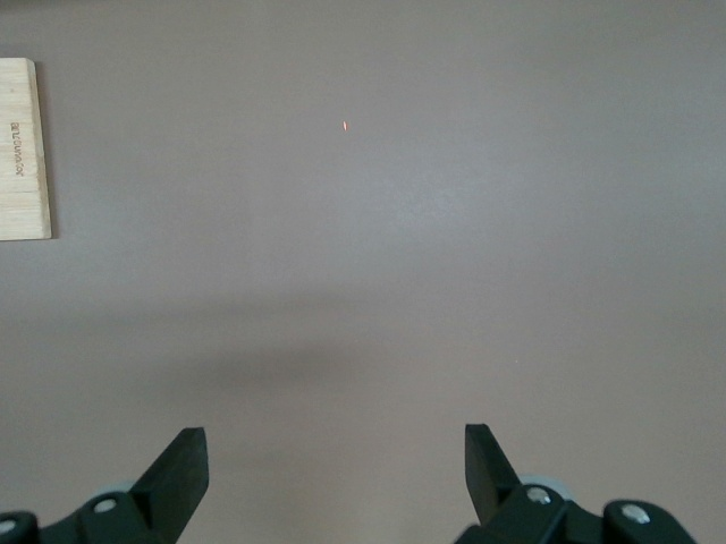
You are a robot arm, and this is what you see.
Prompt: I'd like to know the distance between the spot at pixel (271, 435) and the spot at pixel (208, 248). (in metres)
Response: ~0.283 m

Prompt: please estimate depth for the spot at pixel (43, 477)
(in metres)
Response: Close to 0.634 m.

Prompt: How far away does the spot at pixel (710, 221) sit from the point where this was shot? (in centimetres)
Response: That's 61.5 cm.

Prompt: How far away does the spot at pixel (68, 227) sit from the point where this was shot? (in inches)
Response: 23.8 in, roughly.

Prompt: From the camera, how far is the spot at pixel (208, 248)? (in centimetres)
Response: 61.0 cm from the camera.

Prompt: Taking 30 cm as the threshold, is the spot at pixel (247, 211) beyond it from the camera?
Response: Yep

